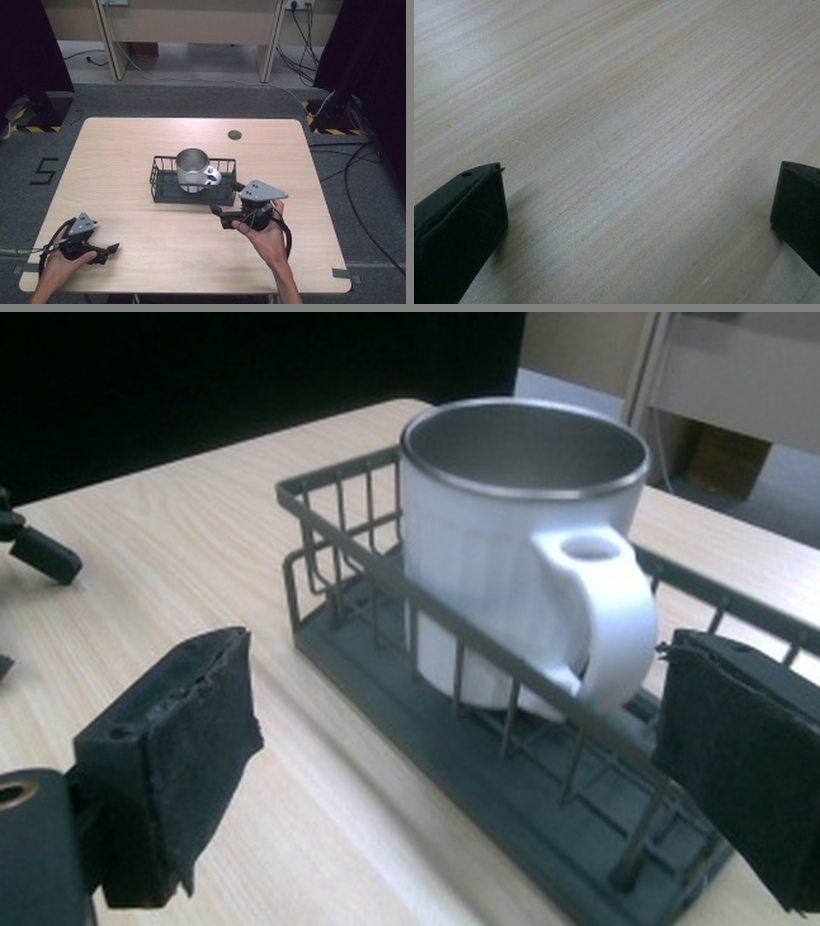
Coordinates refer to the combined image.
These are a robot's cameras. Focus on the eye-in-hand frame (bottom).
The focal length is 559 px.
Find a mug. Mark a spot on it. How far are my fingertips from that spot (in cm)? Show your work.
Where the fingertips would meet: pixel (448, 650), depth ≈ 11.2 cm
Mug: pixel (503, 553), depth ≈ 17.7 cm
Forward = object depth - fingertip depth = 17.7 - 11.2 = 6.5 cm
Right of the fingertips ≈ 2.3 cm
Down from the fingertips ≈ -2.7 cm
Straight-line distance = √(forward² + right² + down²) = √(6.5² + 2.3² + (-2.7)²) = 7.4 cm
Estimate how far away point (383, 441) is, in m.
0.577
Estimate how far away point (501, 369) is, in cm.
142.7
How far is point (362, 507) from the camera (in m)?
0.464
